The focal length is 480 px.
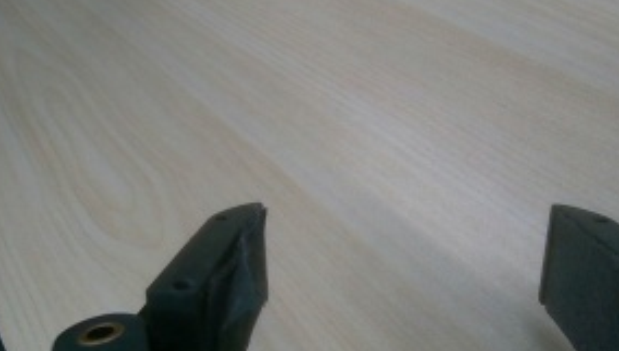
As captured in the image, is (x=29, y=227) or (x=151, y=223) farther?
(x=29, y=227)

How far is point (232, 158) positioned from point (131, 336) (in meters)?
0.117

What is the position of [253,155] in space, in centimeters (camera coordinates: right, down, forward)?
(-2.0, -0.7, 17.6)

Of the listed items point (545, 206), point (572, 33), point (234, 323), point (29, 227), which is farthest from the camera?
point (29, 227)

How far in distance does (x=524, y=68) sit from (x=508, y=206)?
0.050 m

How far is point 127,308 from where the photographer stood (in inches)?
6.45

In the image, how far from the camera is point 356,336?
13.0cm

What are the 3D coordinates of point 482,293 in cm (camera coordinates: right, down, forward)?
(4.7, 3.2, 12.2)

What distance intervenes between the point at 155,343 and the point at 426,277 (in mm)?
83

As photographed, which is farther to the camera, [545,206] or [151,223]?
[151,223]

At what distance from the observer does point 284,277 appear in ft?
0.484

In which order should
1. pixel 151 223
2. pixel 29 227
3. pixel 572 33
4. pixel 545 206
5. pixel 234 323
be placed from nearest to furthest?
pixel 234 323, pixel 545 206, pixel 572 33, pixel 151 223, pixel 29 227

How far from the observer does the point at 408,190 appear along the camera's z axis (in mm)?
146

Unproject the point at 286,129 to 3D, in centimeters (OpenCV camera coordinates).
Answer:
(-0.8, -1.6, 17.6)

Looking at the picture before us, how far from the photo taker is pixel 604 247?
0.071m

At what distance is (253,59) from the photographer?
202 millimetres

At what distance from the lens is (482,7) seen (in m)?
0.169

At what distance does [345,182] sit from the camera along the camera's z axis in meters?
0.156

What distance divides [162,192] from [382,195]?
0.086 metres

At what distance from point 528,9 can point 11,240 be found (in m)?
0.218

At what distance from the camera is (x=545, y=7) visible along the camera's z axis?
159 mm

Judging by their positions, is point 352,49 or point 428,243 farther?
point 352,49

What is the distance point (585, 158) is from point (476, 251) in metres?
0.042
